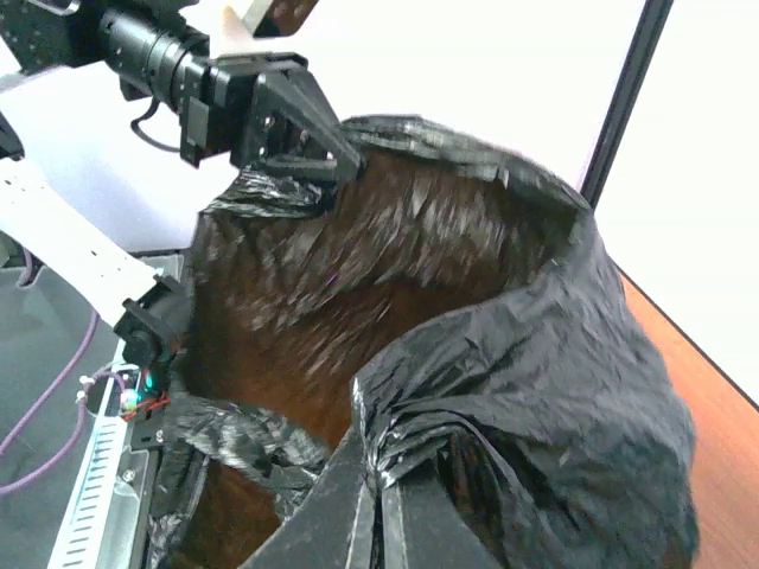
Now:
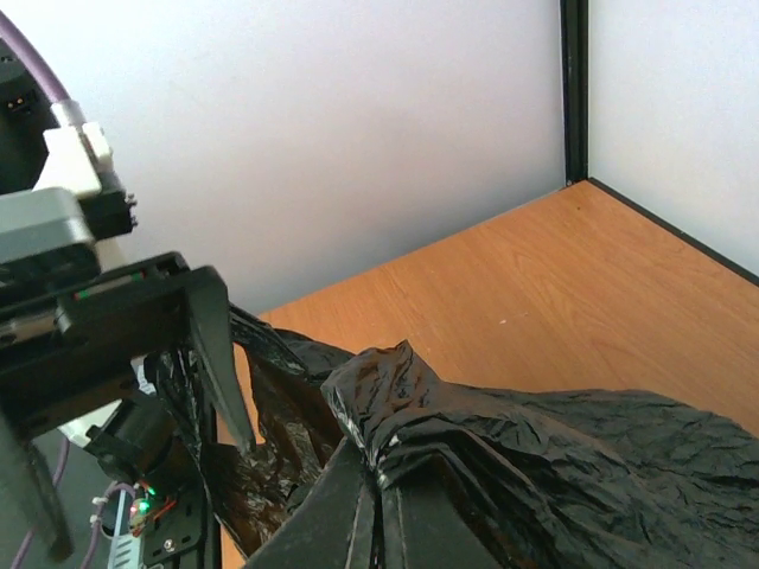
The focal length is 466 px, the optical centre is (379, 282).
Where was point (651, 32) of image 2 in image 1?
[686, 131]
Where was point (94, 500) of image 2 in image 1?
[81, 379]
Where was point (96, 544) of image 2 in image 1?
[84, 419]
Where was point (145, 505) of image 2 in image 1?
[135, 396]
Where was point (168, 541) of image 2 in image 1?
[160, 431]
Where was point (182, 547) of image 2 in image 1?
[172, 440]
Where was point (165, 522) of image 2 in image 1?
[157, 415]
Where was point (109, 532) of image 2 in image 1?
[94, 411]
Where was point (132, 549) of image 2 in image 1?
[116, 431]
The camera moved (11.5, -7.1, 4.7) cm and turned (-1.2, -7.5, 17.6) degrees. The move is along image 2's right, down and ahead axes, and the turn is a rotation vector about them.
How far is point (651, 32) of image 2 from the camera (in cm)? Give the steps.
Same point in image 1: (686, 131)
Lens distortion: small
With the camera's turn undone = (686, 131) rotated by (1.2, 7.5, -17.6) degrees = (714, 0)
Shift in x = 714 - 651 = 63 px
Pixels from centre = 714 - 379 = 335 px
Depth = (focal length × move right - pixels from centre × move ahead) / shift = (466 × 11.5 - 335 × 4.7) / 63 = (5359 - 1574.5) / 63 = 3784.5 / 63 = 60.1 cm
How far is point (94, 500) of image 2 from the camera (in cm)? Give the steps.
Same point in image 1: (81, 379)
Lens distortion: small
With the camera's turn undone = (81, 379) rotated by (1.2, 7.5, -17.6) degrees = (199, 434)
Shift in x = 199 - 94 = 105 px
Pixels from centre = 199 - 379 = -180 px
Depth = (focal length × move right - pixels from centre × move ahead) / shift = (466 × 11.5 - (-180) × 4.7) / 105 = (5359 - (-846)) / 105 = 6205 / 105 = 59.1 cm
